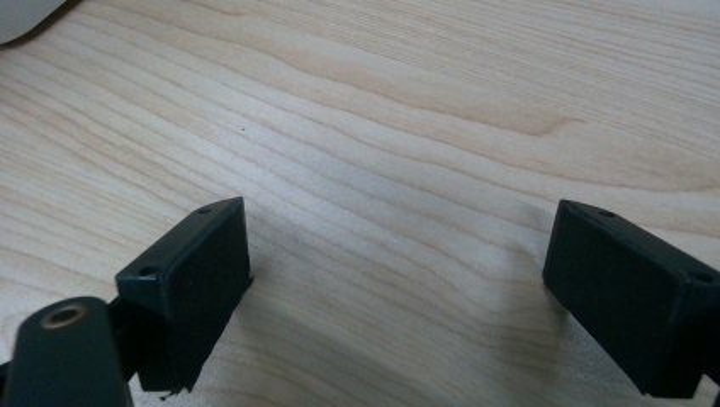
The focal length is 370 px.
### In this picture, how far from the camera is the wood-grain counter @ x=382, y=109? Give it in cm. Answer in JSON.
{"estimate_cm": 12.8}

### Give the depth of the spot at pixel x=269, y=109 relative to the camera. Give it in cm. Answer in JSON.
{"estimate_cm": 12.8}

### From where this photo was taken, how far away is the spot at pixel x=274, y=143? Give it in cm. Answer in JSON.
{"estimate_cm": 12.2}

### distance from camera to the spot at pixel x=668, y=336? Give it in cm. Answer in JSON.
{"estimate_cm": 5.7}

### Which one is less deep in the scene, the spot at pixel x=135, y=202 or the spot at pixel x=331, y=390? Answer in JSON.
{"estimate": "spot at pixel x=331, y=390"}

